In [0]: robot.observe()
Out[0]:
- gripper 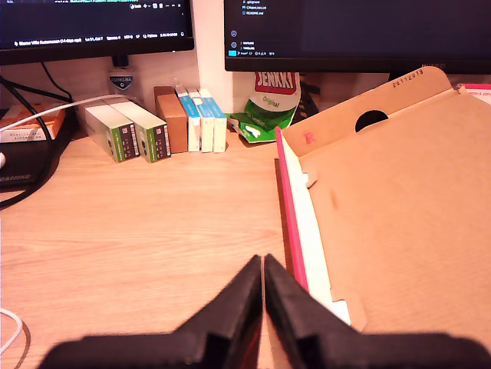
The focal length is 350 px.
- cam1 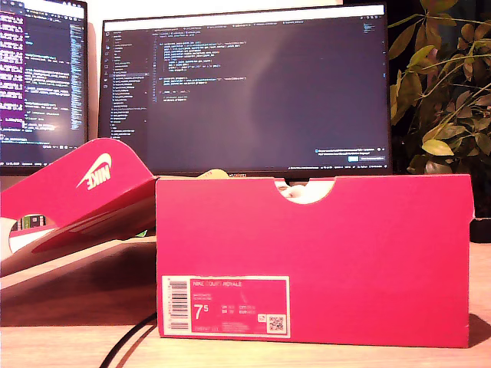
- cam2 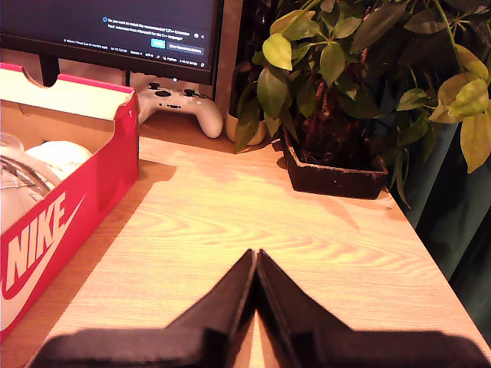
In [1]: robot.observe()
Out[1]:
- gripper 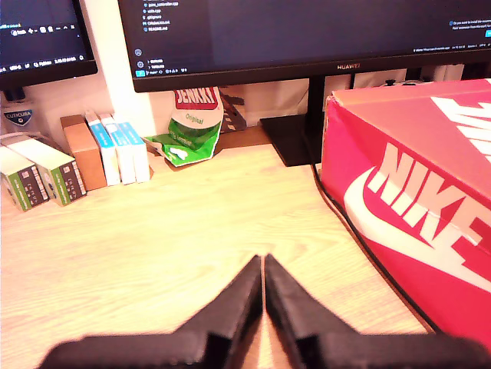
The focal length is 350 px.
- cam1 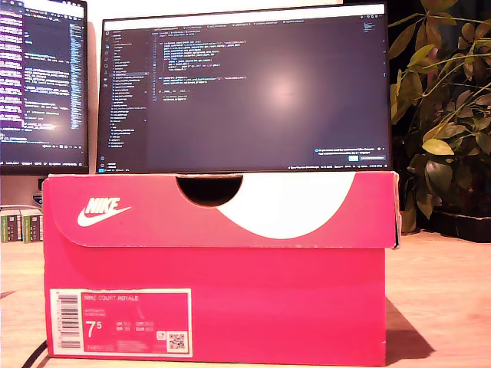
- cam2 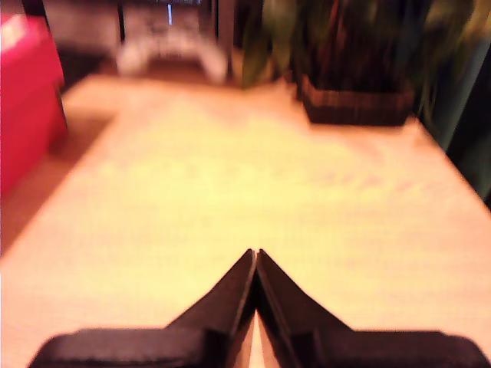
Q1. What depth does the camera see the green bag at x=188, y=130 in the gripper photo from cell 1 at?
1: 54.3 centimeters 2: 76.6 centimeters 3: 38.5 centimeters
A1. 1

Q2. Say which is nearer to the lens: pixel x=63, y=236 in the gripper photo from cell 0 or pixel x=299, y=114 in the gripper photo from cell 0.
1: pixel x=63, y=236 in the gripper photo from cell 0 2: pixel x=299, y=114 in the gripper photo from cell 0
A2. 1

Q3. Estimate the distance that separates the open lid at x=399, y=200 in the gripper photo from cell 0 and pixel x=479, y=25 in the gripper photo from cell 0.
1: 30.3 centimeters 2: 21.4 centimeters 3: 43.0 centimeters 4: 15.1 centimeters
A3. 1

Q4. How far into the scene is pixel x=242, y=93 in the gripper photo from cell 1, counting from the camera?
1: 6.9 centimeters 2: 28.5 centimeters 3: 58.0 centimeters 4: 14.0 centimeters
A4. 3

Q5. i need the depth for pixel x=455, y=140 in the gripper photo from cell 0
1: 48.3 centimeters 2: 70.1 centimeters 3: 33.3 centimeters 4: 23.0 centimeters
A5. 3

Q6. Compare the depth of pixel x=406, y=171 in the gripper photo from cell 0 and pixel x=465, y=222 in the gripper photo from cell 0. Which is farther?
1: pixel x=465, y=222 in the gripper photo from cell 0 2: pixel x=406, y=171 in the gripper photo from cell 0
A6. 2

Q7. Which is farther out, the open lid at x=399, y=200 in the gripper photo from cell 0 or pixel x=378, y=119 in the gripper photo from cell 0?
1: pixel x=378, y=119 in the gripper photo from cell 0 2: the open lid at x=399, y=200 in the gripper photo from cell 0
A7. 1

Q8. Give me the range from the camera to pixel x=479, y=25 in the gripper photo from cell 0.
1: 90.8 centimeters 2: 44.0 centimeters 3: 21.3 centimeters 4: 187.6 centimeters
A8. 2

